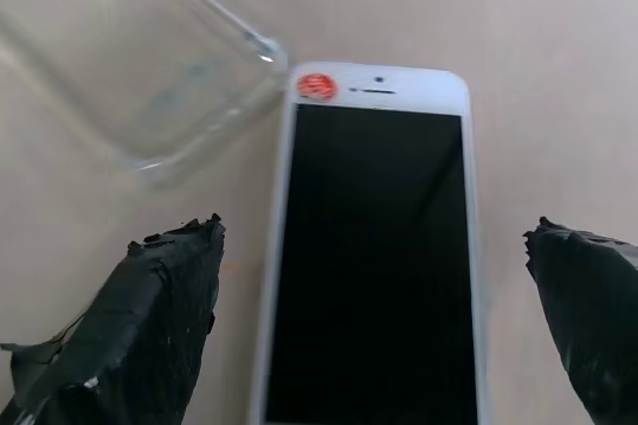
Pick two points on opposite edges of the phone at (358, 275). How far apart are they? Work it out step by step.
Physical size ≈ 5.3 cm
Edge pixels: (265, 275), (479, 275)
Size in the image = 479 − 265 = 214 px
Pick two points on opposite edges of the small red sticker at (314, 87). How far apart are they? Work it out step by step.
Physical size ≈ 1.2 cm
Edge pixels: (297, 87), (336, 87)
Size in the image = 336 − 297 = 39 px
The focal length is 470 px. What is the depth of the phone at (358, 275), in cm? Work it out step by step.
Depth = focal length × physical size ÷ size in the image = 470 × 5.3 ÷ 214 = 11.6 cm
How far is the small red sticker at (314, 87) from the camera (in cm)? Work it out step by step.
Depth = focal length × physical size ÷ size in the image = 470 × 1.2 ÷ 39 = 14.5 cm
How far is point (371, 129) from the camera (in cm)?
13.4
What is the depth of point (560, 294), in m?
0.085
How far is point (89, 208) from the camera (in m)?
0.128
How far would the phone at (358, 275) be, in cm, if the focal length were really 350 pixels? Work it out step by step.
Depth = focal length × physical size ÷ size in the image = 350 × 5.3 ÷ 214 = 8.7 cm
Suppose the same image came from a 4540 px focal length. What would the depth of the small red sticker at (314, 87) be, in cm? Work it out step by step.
Depth = focal length × physical size ÷ size in the image = 4540 × 1.2 ÷ 39 = 139.7 cm
